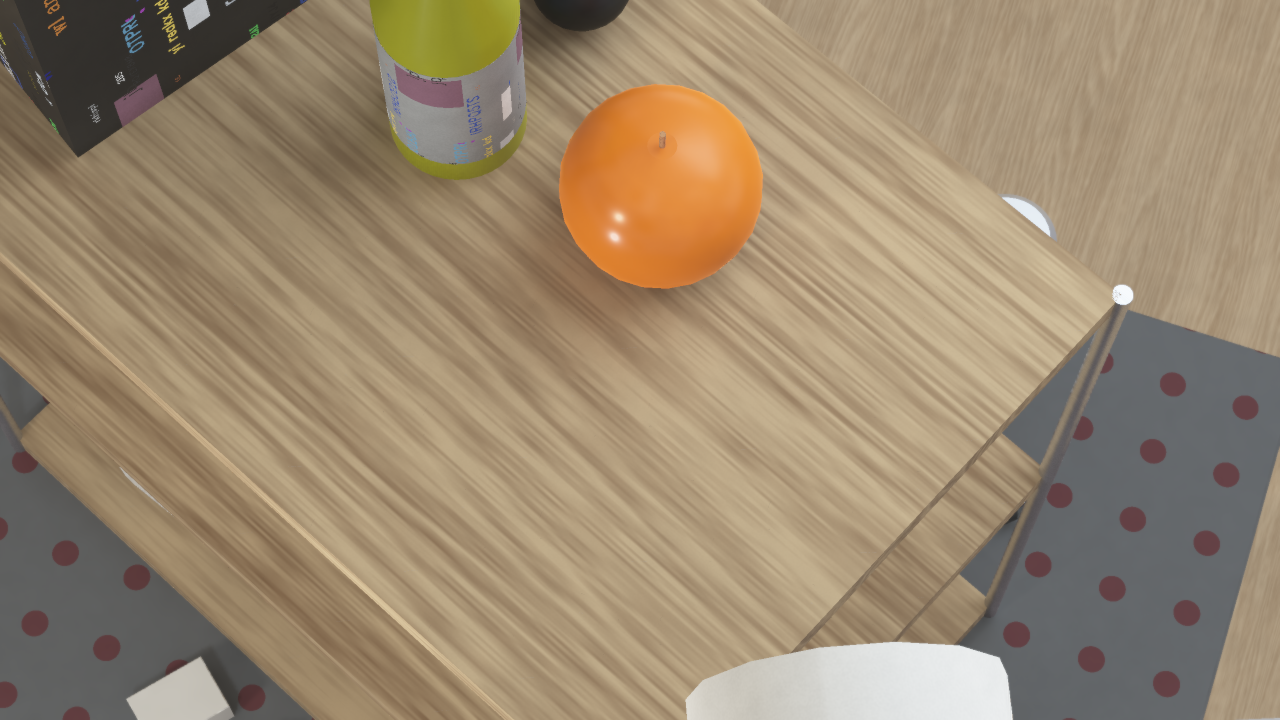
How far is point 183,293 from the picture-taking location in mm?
1159

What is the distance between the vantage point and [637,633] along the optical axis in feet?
3.640

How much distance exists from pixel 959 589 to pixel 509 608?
50.8 centimetres

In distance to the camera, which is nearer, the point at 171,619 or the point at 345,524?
the point at 345,524

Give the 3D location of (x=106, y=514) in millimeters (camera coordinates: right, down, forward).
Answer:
(-291, 84, 1580)

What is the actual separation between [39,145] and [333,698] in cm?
45.7

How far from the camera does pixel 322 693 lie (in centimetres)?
154.5

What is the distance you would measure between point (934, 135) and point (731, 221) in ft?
4.468

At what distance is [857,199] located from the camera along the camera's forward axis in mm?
1176

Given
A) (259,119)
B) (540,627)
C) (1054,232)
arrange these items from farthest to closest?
(1054,232) → (259,119) → (540,627)

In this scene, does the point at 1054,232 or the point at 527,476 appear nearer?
the point at 527,476

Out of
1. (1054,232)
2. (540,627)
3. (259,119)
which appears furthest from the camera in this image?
(1054,232)

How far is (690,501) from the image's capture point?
112.9 cm

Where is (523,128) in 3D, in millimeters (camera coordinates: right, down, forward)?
(-48, -94, 1180)

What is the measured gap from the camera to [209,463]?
136.2cm

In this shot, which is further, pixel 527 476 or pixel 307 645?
pixel 307 645

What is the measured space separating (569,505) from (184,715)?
0.477 meters

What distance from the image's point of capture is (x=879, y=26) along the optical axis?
2.487m

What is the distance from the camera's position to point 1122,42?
2.483 metres

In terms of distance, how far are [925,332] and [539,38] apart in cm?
20.4

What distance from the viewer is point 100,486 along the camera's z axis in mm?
1586

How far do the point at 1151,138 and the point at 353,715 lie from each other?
1.146 meters

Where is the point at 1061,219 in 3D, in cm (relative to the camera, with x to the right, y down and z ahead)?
(35.3, -11.8, 242.2)
